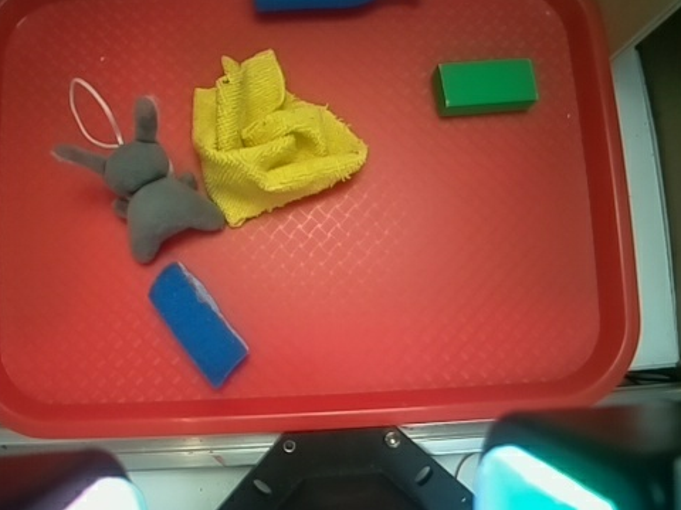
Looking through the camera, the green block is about 28.7cm away.
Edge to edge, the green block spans 3.3cm.
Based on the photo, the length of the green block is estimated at 6.5cm.
